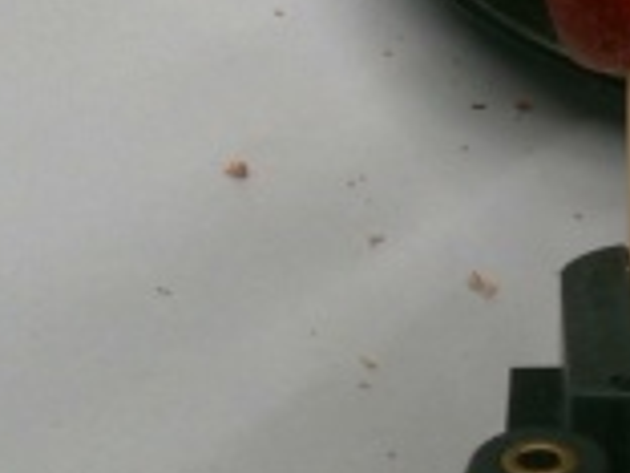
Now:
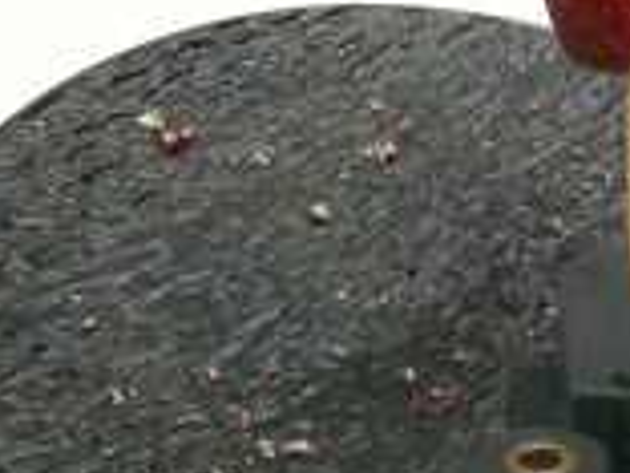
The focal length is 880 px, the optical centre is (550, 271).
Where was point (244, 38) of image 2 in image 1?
out of view
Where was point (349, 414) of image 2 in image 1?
out of view
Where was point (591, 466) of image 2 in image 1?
on the gripper
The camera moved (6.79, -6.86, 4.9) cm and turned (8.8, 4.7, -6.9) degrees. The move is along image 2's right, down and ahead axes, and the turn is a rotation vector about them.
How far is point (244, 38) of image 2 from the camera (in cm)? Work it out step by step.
Same point in image 1: out of view, so can't triangulate
Depth by eye ≈ 22.9 cm
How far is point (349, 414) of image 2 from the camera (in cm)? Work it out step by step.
Same point in image 1: out of view, so can't triangulate
Depth by eye ≈ 17.2 cm
